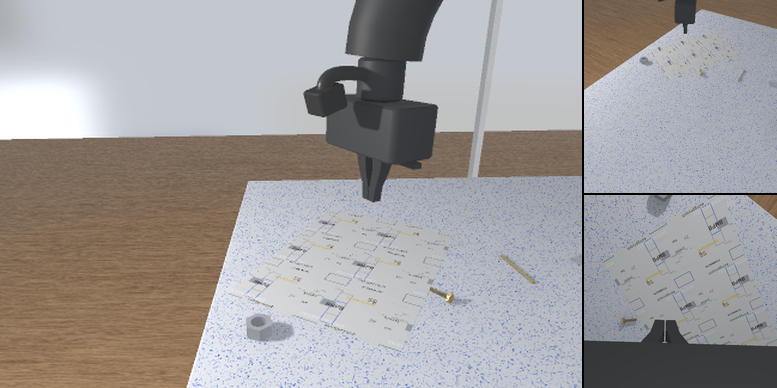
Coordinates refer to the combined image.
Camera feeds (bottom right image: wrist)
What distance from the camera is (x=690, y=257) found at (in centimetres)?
21.3

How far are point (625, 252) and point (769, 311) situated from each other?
27.5 centimetres

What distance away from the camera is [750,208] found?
0.204 metres

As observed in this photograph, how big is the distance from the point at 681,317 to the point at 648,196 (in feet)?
0.664

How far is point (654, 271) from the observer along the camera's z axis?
213mm

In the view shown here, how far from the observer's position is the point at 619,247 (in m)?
0.196

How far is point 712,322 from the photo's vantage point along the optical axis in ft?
0.821

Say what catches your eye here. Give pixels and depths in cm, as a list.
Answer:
- bolt [625, 320]: 22.3 cm
- nut [662, 196]: 17.3 cm

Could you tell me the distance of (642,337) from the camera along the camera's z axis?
0.801 feet

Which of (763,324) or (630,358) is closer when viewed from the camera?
(630,358)

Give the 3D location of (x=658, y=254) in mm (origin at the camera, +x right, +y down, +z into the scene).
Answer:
(-36, -60, 206)

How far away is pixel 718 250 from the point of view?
21.5 centimetres

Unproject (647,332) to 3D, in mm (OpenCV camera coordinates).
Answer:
(-64, 78, 242)

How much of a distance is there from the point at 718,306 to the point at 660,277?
118 millimetres

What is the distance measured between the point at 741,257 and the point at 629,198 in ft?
0.641

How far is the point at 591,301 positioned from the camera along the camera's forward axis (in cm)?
21.4
